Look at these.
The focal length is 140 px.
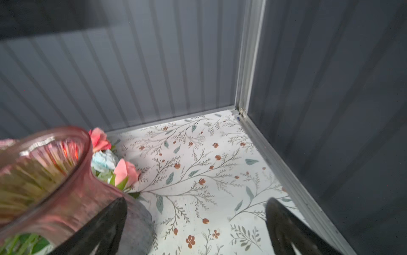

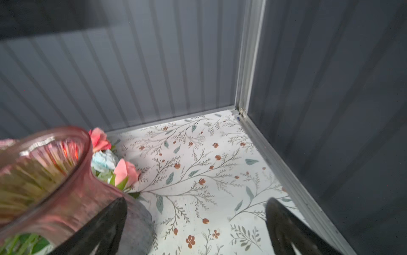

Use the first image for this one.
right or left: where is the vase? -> Left
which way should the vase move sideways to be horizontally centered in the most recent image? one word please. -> Right
